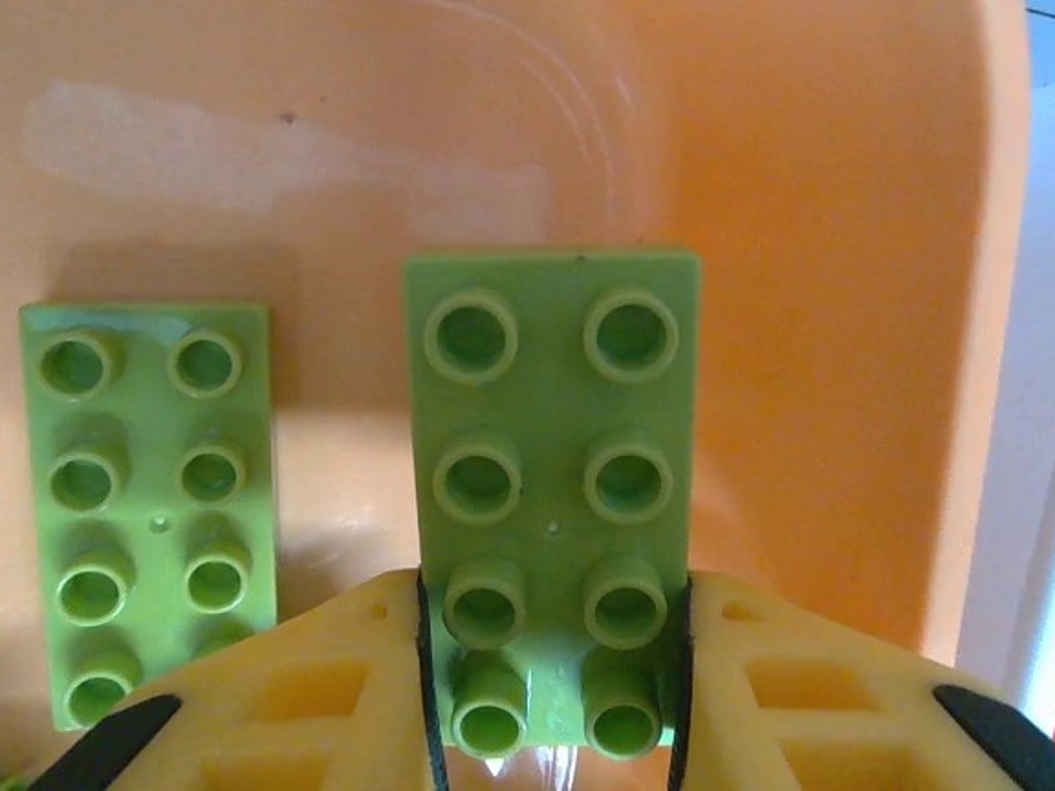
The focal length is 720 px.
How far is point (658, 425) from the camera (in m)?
0.08
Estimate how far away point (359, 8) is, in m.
0.10
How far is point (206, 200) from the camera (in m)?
0.10
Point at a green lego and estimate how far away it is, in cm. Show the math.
Location: (145, 396)
Edges: (37, 517), (275, 507)
Apparent size = √((275 - 37)² + (517 - 507)²) = 238 px
Physical size ≈ 3.3 cm
Distance = focal length · physical size / apparent size = 720 · 3.3 / 238 = 10.0 cm
